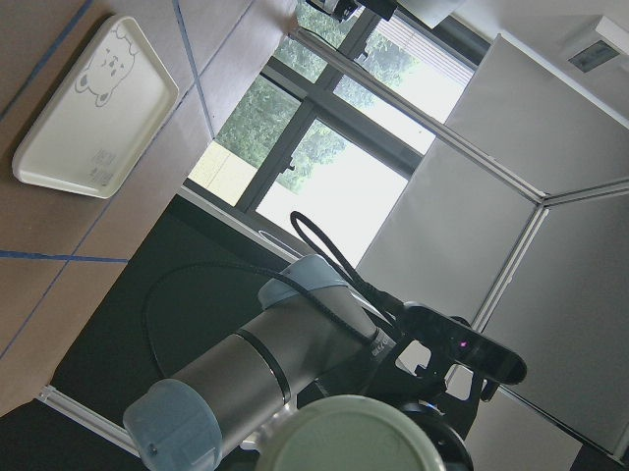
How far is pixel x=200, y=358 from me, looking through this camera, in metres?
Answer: Close to 0.354m.
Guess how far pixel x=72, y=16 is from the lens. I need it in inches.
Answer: It's roughly 17.2in from the lens.
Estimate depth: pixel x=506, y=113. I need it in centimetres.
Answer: 266.5cm from the camera.
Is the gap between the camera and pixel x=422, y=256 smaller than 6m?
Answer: Yes
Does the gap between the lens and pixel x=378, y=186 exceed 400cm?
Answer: No
